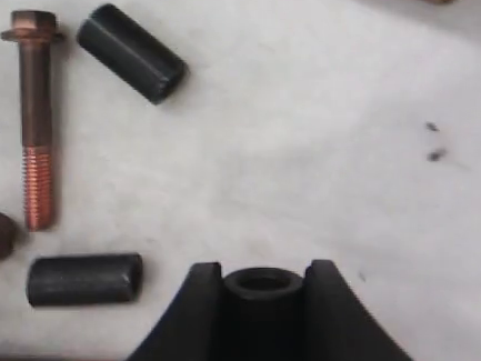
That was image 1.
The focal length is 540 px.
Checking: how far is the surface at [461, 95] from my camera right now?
18.0 centimetres
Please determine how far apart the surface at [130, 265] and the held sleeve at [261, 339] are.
8.9 centimetres
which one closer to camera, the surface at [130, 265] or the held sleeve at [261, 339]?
the held sleeve at [261, 339]
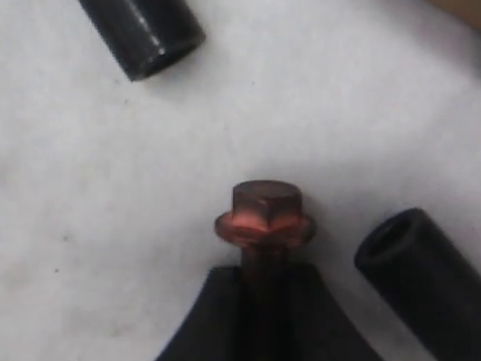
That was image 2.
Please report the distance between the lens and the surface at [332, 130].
11.0 centimetres
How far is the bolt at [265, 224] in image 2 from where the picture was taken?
9.8 centimetres
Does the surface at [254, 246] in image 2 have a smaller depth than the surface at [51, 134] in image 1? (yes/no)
yes
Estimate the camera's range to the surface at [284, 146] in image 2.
11.1 centimetres
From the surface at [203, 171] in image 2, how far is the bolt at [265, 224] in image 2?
2.1 centimetres
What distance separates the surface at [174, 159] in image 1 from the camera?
18.6 centimetres
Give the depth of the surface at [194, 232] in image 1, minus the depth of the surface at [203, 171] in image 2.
7.7 centimetres
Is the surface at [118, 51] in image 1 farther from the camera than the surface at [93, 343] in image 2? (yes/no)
yes
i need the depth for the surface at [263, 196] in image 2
9.8 centimetres
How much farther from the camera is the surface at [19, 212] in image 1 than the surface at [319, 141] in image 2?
7.9 centimetres
